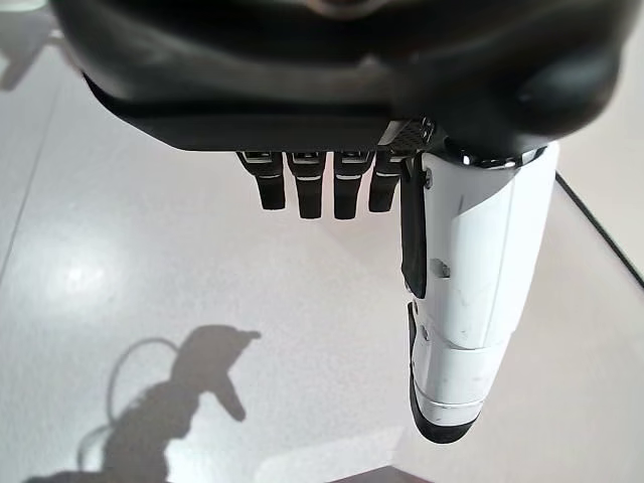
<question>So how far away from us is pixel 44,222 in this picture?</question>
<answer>about 56.7 centimeters</answer>
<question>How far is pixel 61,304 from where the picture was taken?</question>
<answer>about 51.7 centimeters</answer>
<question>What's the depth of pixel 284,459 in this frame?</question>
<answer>about 52.9 centimeters</answer>
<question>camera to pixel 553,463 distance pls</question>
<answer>about 74.4 centimeters</answer>
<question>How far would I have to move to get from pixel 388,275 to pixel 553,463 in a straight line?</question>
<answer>about 56.8 centimeters</answer>
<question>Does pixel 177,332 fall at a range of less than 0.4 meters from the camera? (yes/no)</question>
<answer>no</answer>
